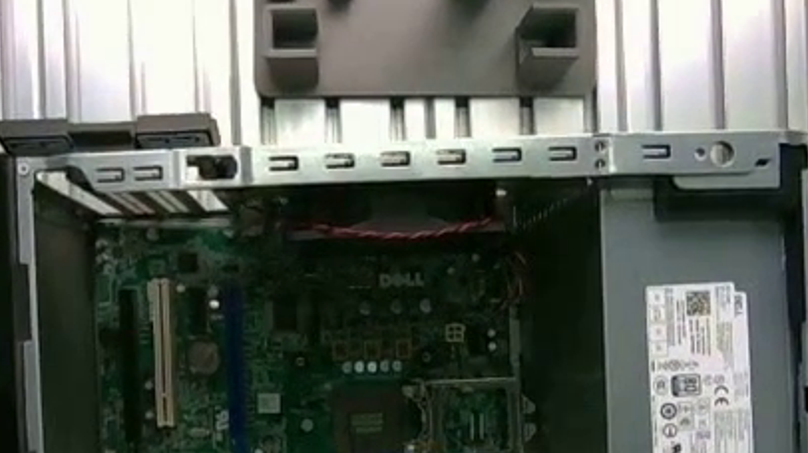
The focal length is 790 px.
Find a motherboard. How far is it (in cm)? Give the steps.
Position in the image: (267, 358)
Edges: (103, 426), (528, 410)
Apparent size = sqrt((528 - 103)^2 + (426 - 410)^2) = 425 px
True size: about 24.7 cm
Depth = focal length * true size / apparent size = 790 * 24.7 / 425 = 45.9 cm
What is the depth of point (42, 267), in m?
0.33
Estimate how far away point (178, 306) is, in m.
0.46
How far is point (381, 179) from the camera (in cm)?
30.8
